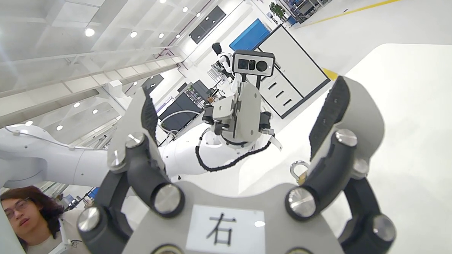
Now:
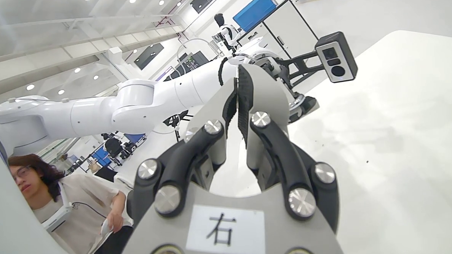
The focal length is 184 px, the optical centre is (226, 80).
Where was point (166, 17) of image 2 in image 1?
[165, 49]
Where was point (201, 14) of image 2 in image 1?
[200, 44]
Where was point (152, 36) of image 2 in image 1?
[152, 67]
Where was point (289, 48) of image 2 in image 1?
[286, 71]
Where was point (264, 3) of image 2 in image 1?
[258, 30]
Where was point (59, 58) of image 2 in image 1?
[59, 93]
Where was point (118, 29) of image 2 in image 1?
[119, 62]
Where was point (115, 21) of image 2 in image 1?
[116, 54]
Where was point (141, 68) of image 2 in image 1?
hidden
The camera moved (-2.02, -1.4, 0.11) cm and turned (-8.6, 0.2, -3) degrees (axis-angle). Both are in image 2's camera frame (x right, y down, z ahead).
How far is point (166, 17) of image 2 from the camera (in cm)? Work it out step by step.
In image 1: (165, 49)
Lens distortion: small
Corrected for the turn = (165, 49) rotated by (8.6, -0.2, 3) degrees = (164, 16)
Shift in x = 164 − 166 = -2 px, too small to triangulate
Estimated depth ≈ 627.5 cm
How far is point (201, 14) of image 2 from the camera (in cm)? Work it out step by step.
In image 1: (200, 44)
Lens distortion: small
Corrected for the turn = (200, 44) rotated by (8.6, -0.2, 3) degrees = (201, 13)
Shift in y = 13 − 14 = -1 px, too small to triangulate
Estimated depth ≈ 595.4 cm
